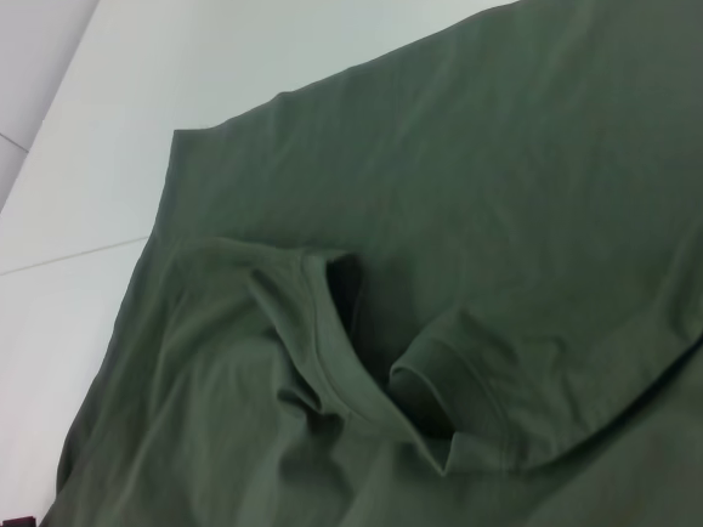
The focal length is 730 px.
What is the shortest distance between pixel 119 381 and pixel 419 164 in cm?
27.8

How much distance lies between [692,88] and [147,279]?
0.429 m

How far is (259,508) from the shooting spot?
1.340ft

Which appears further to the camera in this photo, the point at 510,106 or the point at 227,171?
the point at 227,171

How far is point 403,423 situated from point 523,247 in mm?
111

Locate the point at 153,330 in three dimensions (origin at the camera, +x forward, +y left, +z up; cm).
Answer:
(56.4, 15.0, -5.1)

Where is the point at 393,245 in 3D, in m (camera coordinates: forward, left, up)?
(0.446, -0.026, 0.011)

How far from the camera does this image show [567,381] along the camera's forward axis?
330 mm

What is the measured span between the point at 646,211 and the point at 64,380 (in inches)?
19.10

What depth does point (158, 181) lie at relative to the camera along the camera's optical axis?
697 mm

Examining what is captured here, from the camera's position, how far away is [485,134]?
44.5 centimetres

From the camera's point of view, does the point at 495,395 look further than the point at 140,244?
No

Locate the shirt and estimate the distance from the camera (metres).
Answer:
(451, 208), 0.431 metres

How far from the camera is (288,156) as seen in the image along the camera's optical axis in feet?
1.873

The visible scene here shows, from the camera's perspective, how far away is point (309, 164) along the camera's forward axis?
0.548 metres

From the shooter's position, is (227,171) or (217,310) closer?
(217,310)

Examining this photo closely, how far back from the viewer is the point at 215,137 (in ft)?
2.178

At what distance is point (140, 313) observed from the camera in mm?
590
